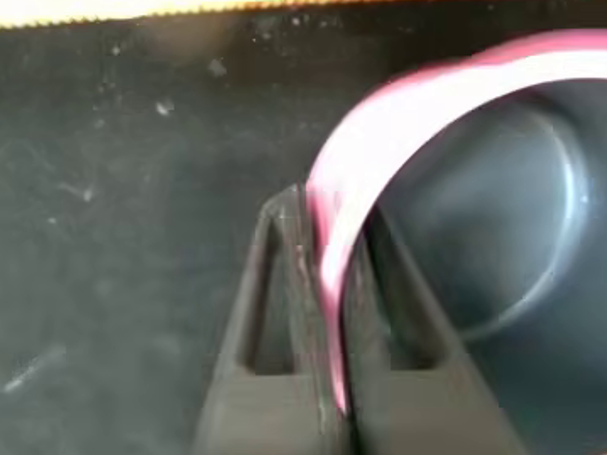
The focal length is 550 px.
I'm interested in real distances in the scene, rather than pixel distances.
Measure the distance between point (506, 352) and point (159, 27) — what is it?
0.122 m

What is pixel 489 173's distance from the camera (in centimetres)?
14.8

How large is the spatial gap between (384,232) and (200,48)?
0.067 metres

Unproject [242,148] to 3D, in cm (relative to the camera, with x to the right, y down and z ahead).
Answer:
(-1.6, -2.1, 14.2)

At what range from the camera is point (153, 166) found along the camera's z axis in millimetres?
140

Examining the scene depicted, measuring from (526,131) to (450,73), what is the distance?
6.5 cm

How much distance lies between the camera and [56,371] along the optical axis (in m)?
0.151

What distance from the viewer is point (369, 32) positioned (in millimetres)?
138

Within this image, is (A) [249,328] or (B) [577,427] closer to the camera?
(A) [249,328]

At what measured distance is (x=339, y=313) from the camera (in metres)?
0.094

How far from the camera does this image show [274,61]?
0.137 metres

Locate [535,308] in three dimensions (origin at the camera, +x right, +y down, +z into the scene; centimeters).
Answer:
(6.3, 2.2, 15.4)

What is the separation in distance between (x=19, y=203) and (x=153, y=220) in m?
0.035

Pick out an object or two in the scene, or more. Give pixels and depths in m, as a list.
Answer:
- pink cup (550, 75): 0.085 m

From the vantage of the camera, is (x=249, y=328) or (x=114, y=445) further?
(x=114, y=445)

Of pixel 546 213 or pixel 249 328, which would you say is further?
pixel 546 213

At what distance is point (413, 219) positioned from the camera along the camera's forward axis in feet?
0.491

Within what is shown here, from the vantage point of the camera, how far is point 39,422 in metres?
0.155
